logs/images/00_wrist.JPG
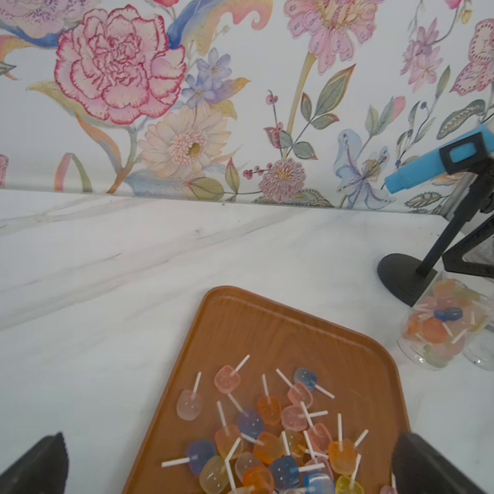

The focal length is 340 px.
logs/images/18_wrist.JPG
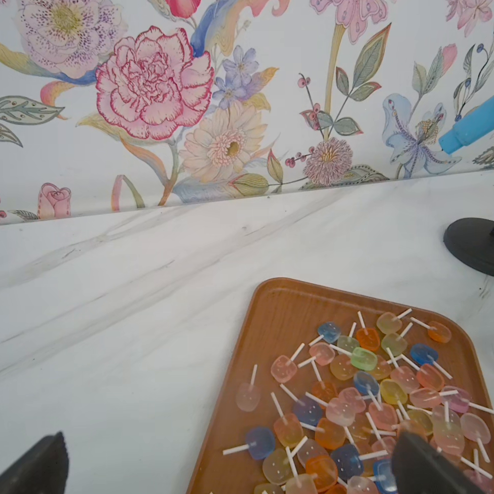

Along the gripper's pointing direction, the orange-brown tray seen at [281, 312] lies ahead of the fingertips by 244 millimetres.
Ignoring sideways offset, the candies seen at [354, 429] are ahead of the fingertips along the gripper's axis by 126 millimetres.
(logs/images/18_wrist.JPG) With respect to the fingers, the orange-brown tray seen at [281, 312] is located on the right.
